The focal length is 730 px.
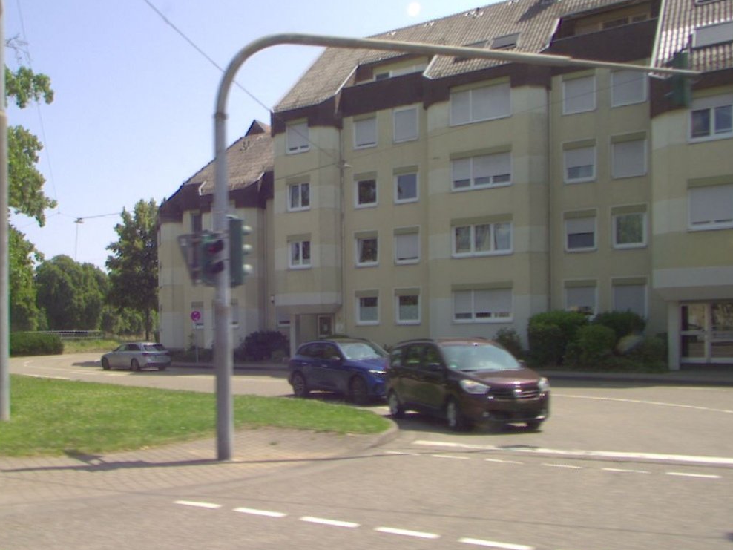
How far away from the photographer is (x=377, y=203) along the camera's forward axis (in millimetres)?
35750

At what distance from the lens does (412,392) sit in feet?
50.9

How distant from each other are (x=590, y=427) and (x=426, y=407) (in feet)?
9.66

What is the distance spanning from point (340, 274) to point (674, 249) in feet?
48.6

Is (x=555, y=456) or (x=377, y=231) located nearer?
(x=555, y=456)

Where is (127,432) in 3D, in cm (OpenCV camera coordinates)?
(-371, 235, 1080)

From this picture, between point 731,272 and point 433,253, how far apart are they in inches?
454

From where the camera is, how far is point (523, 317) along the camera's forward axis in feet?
103

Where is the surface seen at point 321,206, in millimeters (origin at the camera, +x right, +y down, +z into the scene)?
(-2236, -3122, 35480)

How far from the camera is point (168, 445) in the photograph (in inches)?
404

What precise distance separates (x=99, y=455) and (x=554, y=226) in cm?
2591

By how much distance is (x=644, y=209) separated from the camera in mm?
30993

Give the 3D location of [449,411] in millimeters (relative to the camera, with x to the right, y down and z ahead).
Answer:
(1499, 2436, 13838)

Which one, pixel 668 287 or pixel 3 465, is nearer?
pixel 3 465

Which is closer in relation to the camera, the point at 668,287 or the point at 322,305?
the point at 668,287

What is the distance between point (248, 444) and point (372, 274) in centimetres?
2514

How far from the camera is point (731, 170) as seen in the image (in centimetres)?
2566

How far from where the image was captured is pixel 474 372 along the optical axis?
45.5 ft

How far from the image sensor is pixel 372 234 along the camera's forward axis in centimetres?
3563

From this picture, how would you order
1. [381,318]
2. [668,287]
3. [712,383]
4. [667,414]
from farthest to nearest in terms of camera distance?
[381,318] > [668,287] > [712,383] > [667,414]

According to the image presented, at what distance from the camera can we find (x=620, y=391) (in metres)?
21.7

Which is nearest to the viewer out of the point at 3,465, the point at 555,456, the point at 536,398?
the point at 3,465

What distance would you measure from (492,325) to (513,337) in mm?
2454
